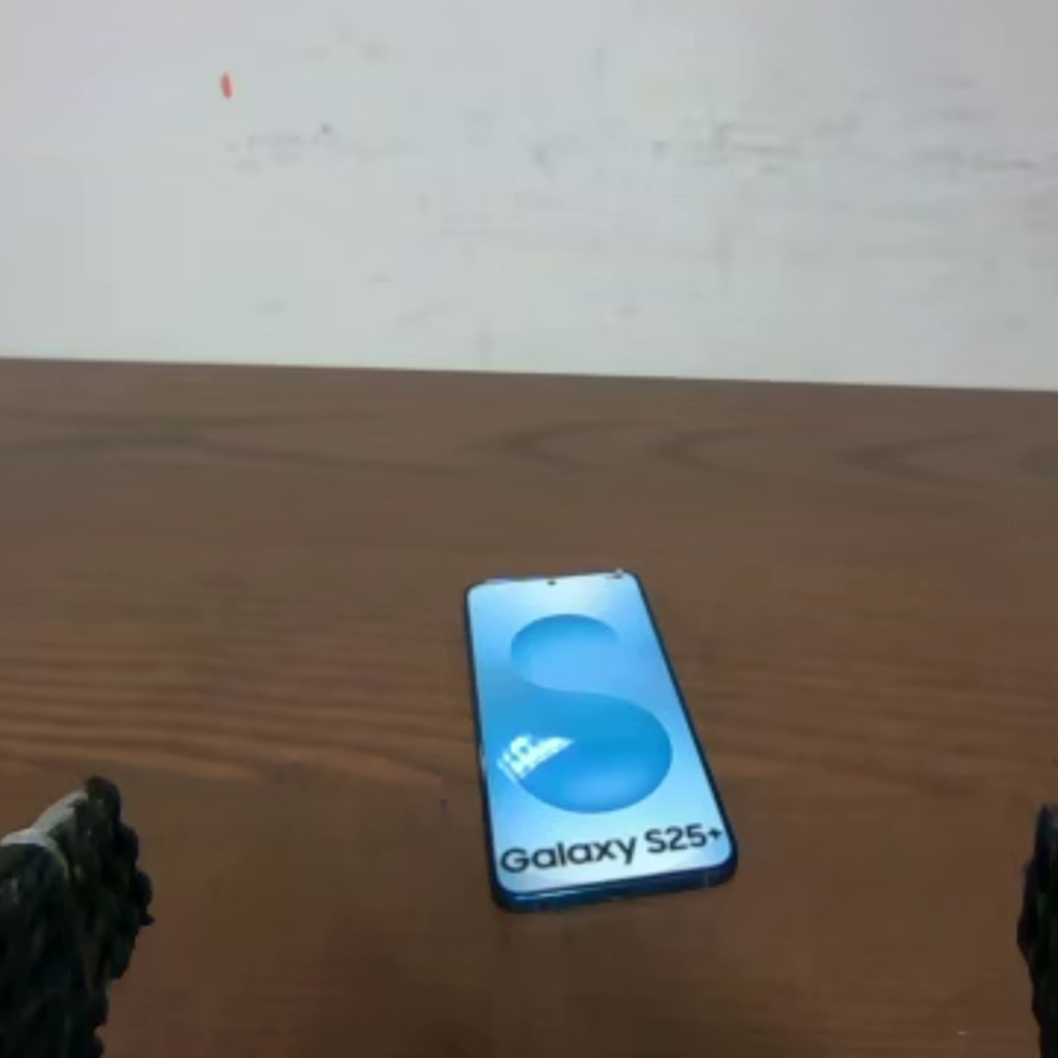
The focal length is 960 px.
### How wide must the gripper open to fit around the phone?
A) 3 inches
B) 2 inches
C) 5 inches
A)

